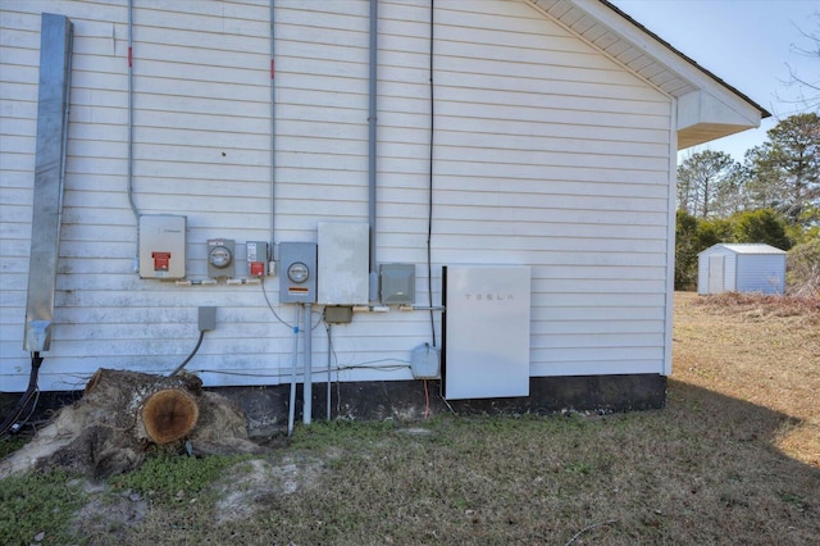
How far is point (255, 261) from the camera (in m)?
3.641
